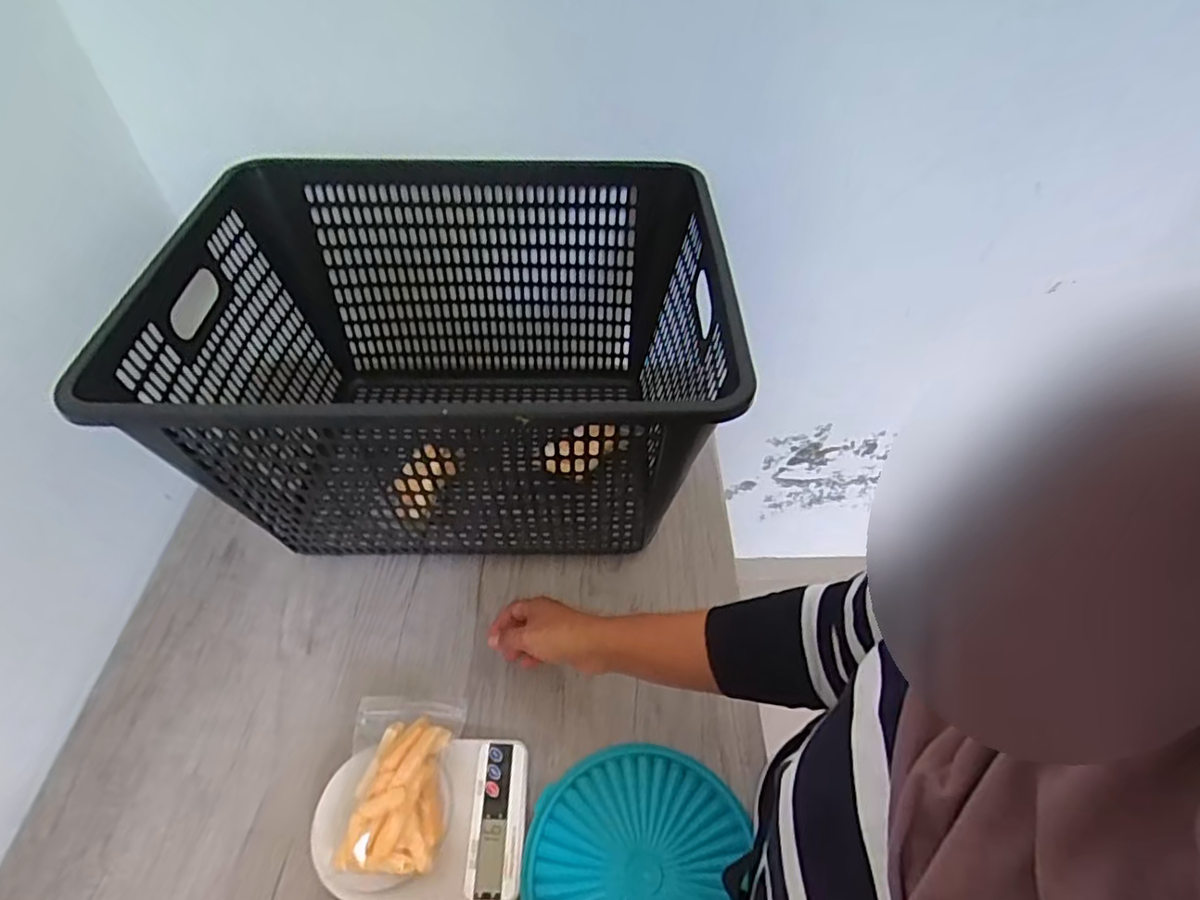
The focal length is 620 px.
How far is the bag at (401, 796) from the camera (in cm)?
54.2
